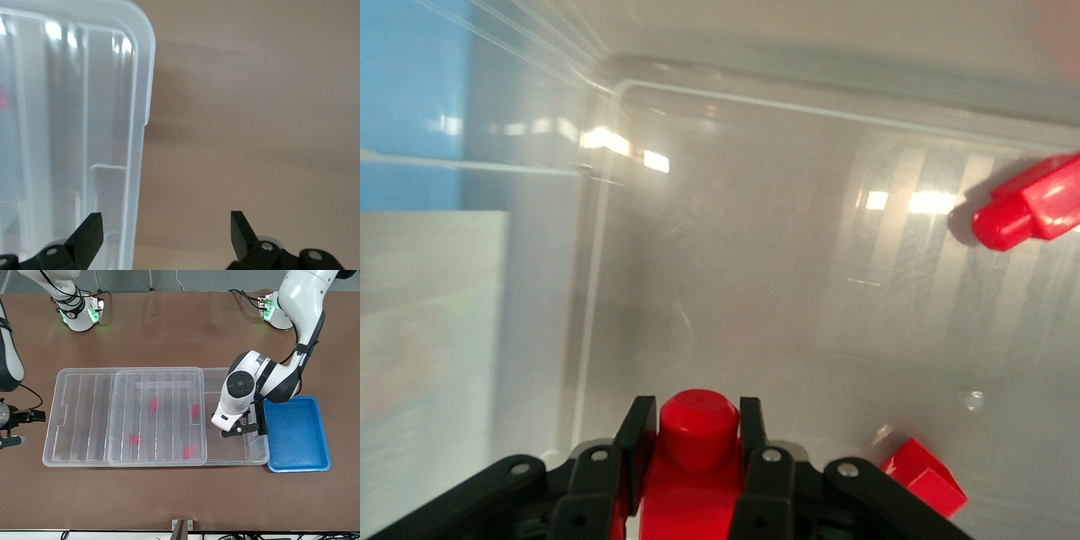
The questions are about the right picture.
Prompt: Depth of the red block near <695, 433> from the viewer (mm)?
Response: approx. 134 mm

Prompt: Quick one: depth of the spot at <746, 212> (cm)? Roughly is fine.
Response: approx. 26 cm

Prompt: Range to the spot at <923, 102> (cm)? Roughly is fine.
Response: approx. 24 cm

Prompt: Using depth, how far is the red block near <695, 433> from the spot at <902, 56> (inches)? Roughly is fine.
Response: approx. 9 in

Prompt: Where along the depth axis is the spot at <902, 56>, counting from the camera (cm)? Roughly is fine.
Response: approx. 24 cm

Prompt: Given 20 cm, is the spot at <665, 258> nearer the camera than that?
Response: no

